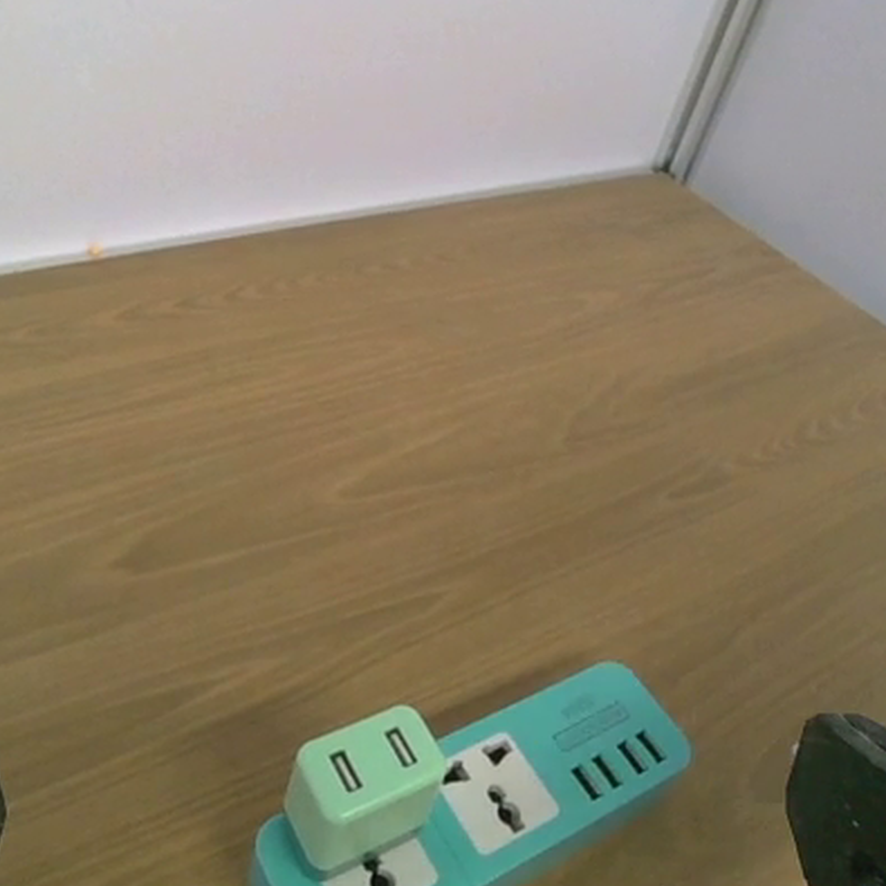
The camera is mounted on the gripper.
If a scanner read the photo column by column starting from the right, which would it reach first: the teal power strip or the plug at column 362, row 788? the teal power strip
If the teal power strip and the plug traded places in a tray, with the plug moving to where the teal power strip is, which way in the image would the plug move, left or right? right
